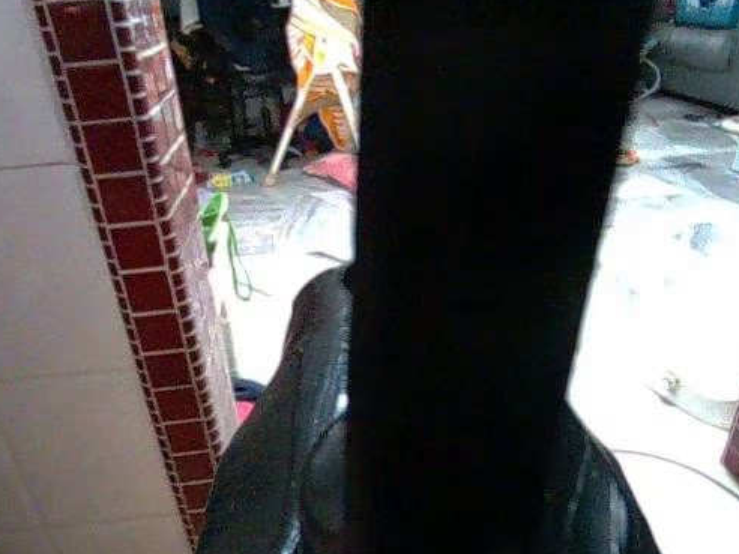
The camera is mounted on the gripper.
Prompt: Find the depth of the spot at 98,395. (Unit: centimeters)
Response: 68.5 centimeters.

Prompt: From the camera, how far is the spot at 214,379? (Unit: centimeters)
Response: 73.3 centimeters.

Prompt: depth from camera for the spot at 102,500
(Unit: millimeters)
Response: 763 millimeters.

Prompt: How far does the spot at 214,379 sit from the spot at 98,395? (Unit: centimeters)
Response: 13.1 centimeters.

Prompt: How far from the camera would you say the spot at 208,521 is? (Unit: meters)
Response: 0.066 meters.

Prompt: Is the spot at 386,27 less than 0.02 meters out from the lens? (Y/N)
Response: N.

